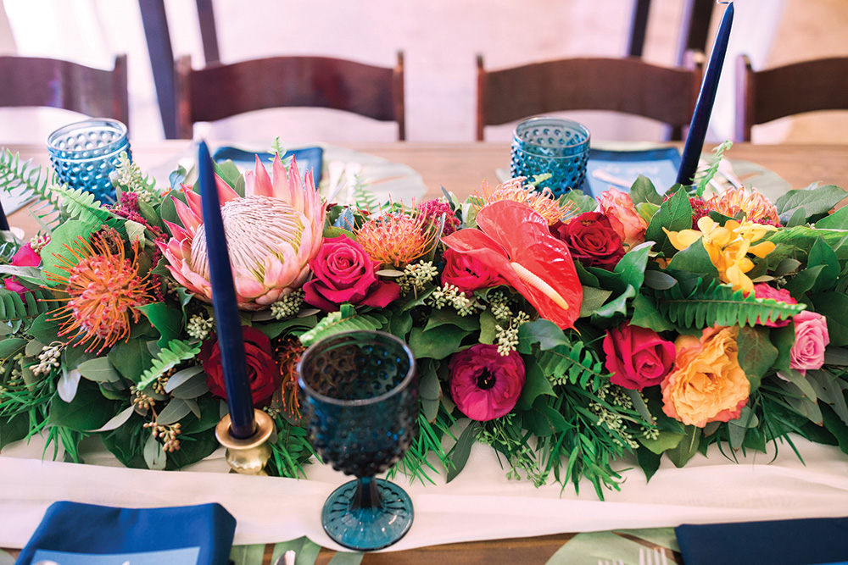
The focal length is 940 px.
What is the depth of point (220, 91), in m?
1.60
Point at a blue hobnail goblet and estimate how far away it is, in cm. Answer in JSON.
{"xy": [362, 430], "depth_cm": 67.5}
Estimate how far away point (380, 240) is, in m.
0.83
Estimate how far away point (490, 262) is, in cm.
79.6
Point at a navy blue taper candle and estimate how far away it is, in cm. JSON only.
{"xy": [225, 304], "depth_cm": 70.1}
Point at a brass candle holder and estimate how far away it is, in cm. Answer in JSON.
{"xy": [248, 446], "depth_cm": 75.2}
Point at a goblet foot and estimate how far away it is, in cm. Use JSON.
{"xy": [367, 516], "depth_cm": 78.7}
